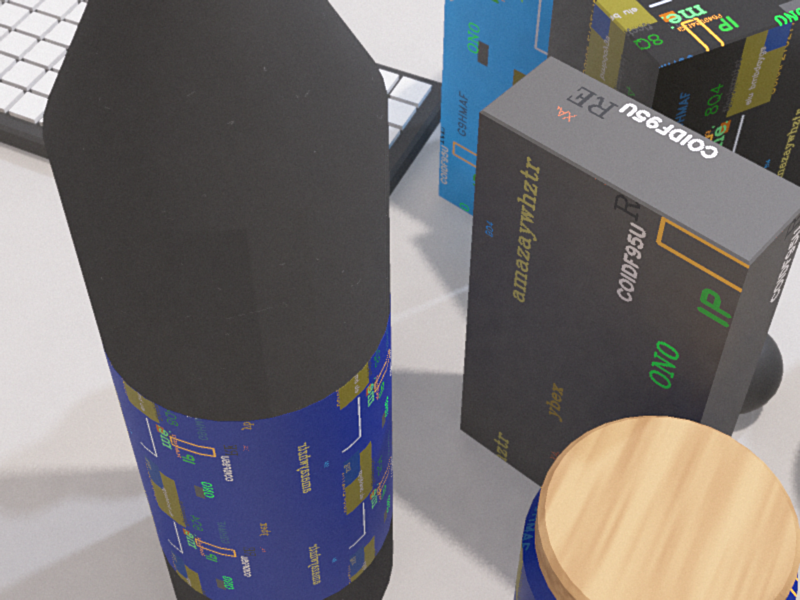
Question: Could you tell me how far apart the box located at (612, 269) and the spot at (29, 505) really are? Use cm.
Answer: 26.3

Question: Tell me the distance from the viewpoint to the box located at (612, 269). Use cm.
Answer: 40.4

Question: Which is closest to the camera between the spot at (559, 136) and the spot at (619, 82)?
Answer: spot at (559, 136)

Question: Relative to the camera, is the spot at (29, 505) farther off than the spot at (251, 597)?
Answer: yes

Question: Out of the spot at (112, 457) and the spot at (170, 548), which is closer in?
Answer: spot at (170, 548)

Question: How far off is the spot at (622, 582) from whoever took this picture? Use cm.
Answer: 35.3

